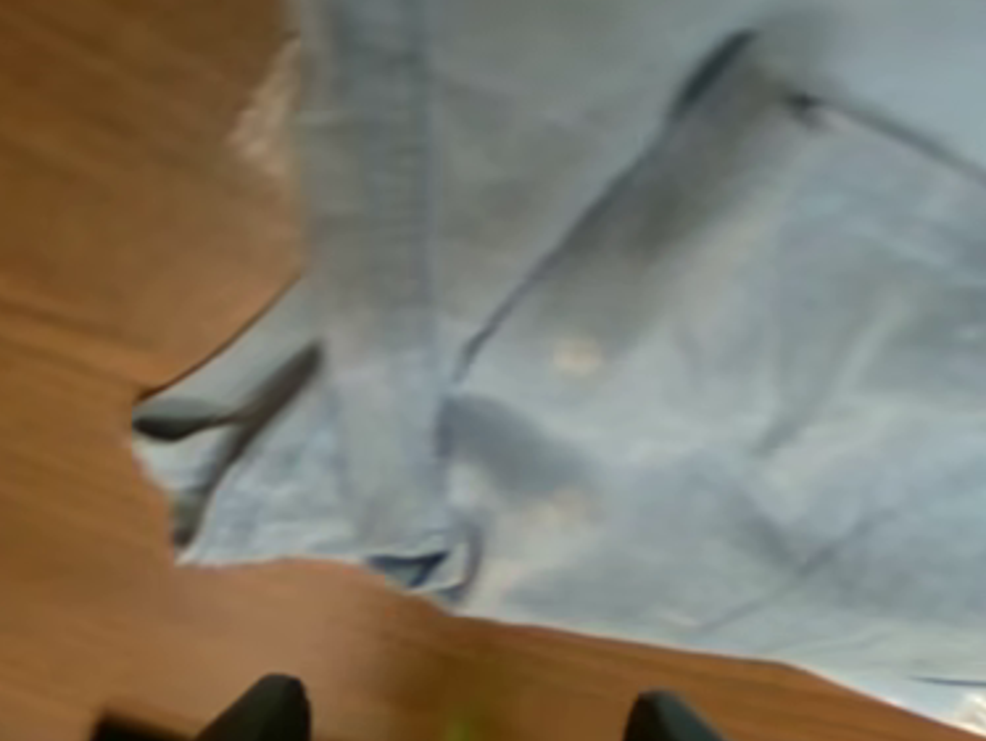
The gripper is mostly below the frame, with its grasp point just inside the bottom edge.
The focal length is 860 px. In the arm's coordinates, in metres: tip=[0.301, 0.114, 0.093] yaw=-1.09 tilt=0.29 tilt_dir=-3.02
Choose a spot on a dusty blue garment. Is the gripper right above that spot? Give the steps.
Dusty blue garment: pixel (736, 373)
Spot straight below the gripper: (522, 258)
Offset right in the image ≈ 0.045 m
Offset up in the image ≈ -0.022 m
Image right, in the arm's axes = (cos(yaw), sin(yaw)) = (cos(-1.09), sin(-1.09)) = (0.462, -0.887)
Image up, in the arm's axes = (-sin(yaw), cos(yaw)) = (0.887, 0.462)
Move = offset right · image right + offset up · image up = 0.045 · (0.462, -0.887) + (-0.022) · (0.887, 0.462) = (0.001, -0.050) m
Goal = tip + move = (0.301, 0.114) + (0.001, -0.050) = (0.302, 0.064) m
Distance to move = √(0.001² + (-0.050)²) = 0.050 m
Lined up (within 0.02 m)? 0.050 ≥ 0.02, so no
